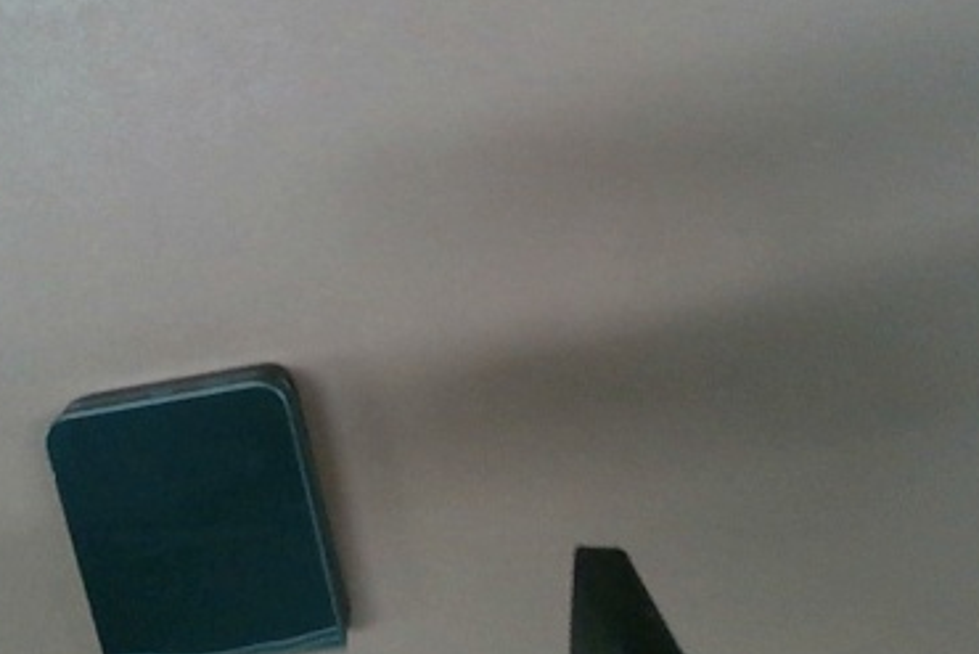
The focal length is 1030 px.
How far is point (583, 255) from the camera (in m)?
0.282
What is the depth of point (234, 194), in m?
0.288
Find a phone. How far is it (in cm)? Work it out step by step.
Pixel: (199, 528)
Edges: (76, 551), (324, 497)
Span in pixels = √((324 - 76)² + (551 - 497)²) = 254 px
True span ≈ 7.4 cm
Distance = focal length · true span / span in pixels = 1030 · 7.4 / 254 = 30.0 cm
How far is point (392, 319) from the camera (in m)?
0.289
